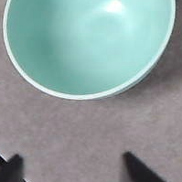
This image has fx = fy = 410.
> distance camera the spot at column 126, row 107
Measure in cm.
It's about 31.3 cm away.
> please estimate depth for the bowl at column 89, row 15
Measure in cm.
The camera is 33.4 cm from the bowl at column 89, row 15.
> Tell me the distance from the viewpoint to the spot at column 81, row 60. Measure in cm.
I'd say 32.4 cm.
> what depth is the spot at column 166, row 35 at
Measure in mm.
271 mm or so.
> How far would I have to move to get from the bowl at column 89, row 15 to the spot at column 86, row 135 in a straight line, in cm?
Somewhere around 9.8 cm.
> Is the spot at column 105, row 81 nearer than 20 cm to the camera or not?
No
